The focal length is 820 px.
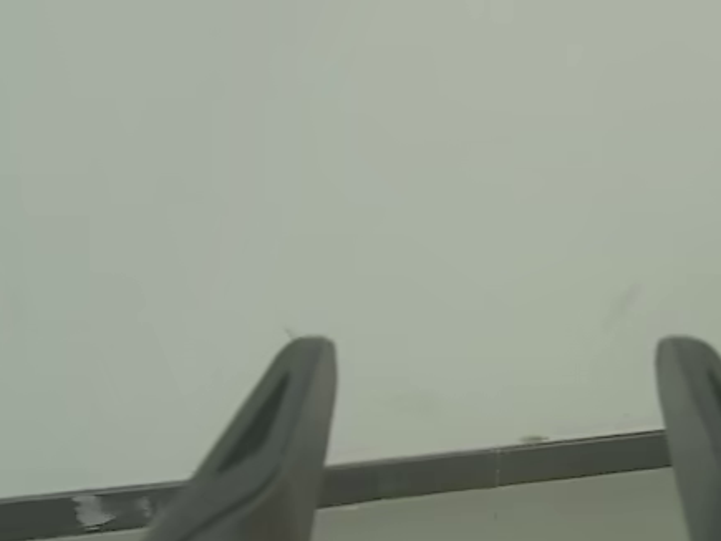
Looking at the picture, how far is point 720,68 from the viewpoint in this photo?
1.739ft

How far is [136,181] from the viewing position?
57.9 centimetres

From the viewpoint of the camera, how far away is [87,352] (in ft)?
2.158

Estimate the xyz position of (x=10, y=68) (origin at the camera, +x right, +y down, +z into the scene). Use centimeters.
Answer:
(-21.2, -12.4, 53.6)

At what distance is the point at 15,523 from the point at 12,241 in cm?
26.1

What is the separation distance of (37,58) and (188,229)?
14.4 centimetres

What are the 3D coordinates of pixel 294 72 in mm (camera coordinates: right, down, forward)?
(-41, -128, 536)

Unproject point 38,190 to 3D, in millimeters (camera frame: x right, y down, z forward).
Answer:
(-210, -54, 581)

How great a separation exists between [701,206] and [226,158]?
1.156ft

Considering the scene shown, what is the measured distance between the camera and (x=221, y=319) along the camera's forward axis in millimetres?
644

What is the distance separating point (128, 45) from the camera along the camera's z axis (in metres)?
0.527

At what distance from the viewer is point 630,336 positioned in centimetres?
66.3

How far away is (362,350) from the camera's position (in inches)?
26.00

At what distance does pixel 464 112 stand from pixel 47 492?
47.7 cm

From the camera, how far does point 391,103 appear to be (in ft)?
1.795

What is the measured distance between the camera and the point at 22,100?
0.547m

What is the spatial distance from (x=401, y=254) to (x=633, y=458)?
0.312 meters
